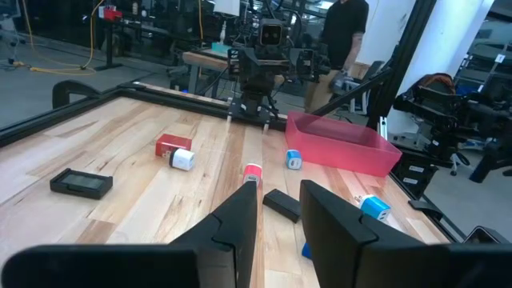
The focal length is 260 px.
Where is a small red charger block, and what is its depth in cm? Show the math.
Location: (170, 142)
Endpoints: (156, 145), (191, 145)
Size in the image = 191 - 156 = 35 px
True size ≈ 6.2 cm
Distance = focal length × true size / size in the image = 260 × 6.2 / 35 = 46.1 cm
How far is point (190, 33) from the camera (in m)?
4.419
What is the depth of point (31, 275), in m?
0.036
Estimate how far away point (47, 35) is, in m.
4.776
